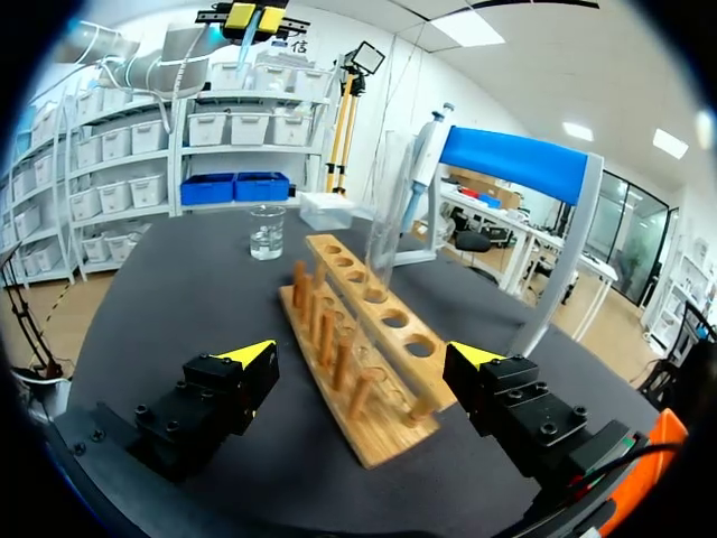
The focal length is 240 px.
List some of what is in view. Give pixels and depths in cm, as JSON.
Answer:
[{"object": "rack", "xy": [359, 349], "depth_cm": 22.0}, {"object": "tube", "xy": [381, 224], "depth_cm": 16.1}]

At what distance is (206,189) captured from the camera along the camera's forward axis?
52.86 inches

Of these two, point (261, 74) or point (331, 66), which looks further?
point (331, 66)

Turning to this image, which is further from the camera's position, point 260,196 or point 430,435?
point 260,196

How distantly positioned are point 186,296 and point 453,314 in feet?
1.27

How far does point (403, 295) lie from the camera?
35.8cm

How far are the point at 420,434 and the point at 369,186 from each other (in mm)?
2711

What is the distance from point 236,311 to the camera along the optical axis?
0.26 m

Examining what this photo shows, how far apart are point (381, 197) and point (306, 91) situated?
6.013ft

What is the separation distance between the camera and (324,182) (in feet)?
6.05

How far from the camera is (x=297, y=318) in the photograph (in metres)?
0.25

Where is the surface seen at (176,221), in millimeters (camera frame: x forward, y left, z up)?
(480, 499, 109)

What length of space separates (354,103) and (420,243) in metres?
1.83

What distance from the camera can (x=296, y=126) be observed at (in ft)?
4.80

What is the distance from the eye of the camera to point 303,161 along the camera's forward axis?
2140 mm

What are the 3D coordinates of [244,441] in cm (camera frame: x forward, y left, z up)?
(12.7, 9.2, -14.0)

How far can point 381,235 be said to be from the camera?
16.4 cm

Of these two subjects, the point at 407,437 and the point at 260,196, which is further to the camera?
the point at 260,196
